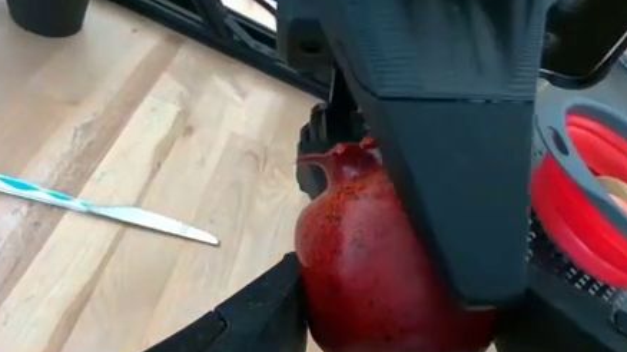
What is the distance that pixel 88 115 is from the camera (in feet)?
1.500

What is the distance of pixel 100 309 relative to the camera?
1.145 feet

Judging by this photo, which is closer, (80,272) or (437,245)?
(437,245)

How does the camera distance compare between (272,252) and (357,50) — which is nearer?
(357,50)

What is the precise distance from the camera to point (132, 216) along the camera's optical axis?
0.405 metres

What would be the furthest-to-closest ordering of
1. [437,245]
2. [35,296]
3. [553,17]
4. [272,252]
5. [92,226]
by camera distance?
[272,252], [92,226], [35,296], [553,17], [437,245]

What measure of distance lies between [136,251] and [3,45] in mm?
255

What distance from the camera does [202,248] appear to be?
16.35 inches

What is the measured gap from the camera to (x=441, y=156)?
7.8 cm

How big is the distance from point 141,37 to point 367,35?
0.538 m

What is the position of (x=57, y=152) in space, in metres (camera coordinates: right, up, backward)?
(-0.221, 0.020, -0.418)

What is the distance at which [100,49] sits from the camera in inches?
20.42

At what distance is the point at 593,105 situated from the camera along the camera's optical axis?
433 mm

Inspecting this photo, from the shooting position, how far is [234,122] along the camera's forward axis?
533 mm

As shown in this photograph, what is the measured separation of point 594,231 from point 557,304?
32.8cm

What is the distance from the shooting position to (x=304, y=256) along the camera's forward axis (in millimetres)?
92

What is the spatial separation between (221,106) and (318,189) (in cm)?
40.7

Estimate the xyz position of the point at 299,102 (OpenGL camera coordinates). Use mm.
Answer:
(-16, 95, -607)

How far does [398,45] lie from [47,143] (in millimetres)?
418

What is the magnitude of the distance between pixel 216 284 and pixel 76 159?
16.6cm

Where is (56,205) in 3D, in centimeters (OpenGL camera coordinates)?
(-20.6, -2.4, -38.5)

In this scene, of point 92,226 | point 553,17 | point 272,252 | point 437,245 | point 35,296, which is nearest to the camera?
point 437,245

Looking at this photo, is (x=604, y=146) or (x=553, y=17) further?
(x=604, y=146)
